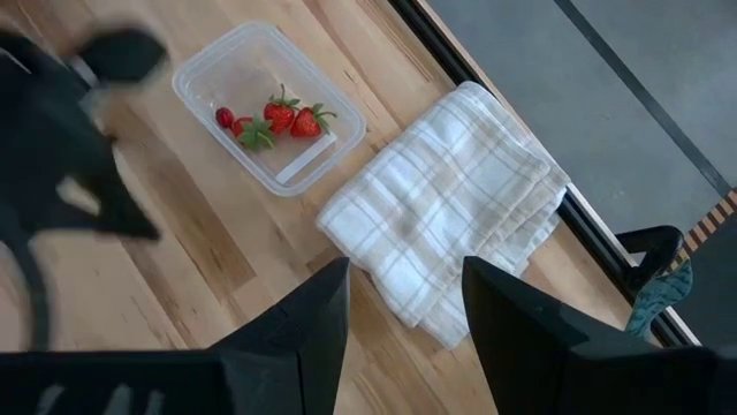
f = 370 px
How far must the end effector travel sideways and vertically to aim directly at the tupperware at (225, 69)? Answer in inches.
Answer:
Left: 7.0 inches / up: 2.2 inches
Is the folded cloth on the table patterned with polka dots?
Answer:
No, it has a plaid pattern.
How far should the hand move laterally to line up with the towel at (443, 225)? Answer in inches.
Answer:
Right: 2.3 inches
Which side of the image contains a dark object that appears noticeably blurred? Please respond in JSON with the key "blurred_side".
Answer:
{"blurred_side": "left"}
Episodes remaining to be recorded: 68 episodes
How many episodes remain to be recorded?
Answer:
68 episodes
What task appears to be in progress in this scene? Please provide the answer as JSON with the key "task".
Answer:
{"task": "apparently handling items on a tabletop with a gripper, possibly the folded cloth or the strawberries"}
